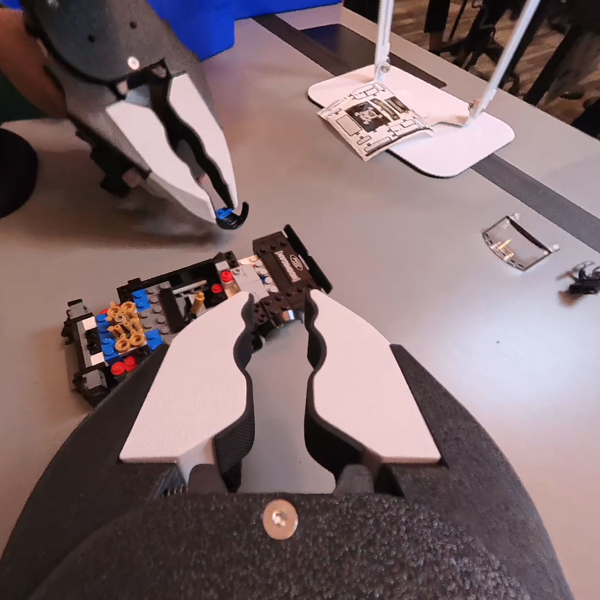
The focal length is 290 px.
(1) the depth at the spot at (95, 475)? Give it in inches.
Solution: 2.2 inches.
(2) Quick one: the spot at (276, 298) or the spot at (571, 68), which is farther out from the camera?
Solution: The spot at (571, 68).
(3) Less than 6 inches between the lens and the spot at (216, 100)?
Solution: No.
(4) As seen in the photo, which lies farther from the camera: the spot at (30, 123) or the spot at (210, 248)?
Solution: The spot at (30, 123).
(5) Work out how far the spot at (89, 224) is from the camera's viewpoint. Give it in inches.
Solution: 9.5 inches.
